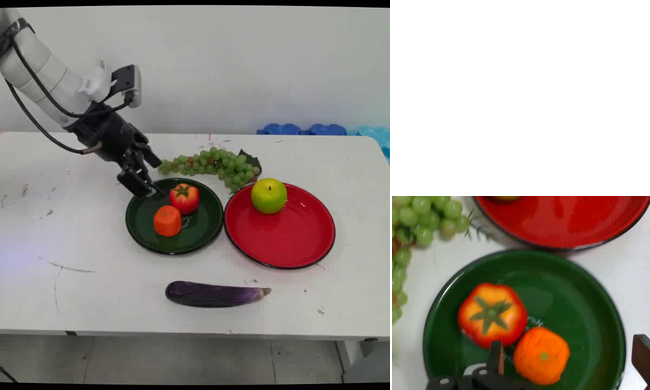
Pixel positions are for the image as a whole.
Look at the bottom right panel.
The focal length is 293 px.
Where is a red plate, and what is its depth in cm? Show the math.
Position in the image: (567, 225)
Endpoints: (493, 222), (636, 222)
Size in pixels = 636 - 493 = 143 px
Real size ~ 17.3 cm
Distance from the camera = focal length * real size / size in pixels = 293 * 17.3 / 143 = 35.4 cm
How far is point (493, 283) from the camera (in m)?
0.359
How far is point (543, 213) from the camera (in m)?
0.390
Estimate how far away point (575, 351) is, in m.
0.343
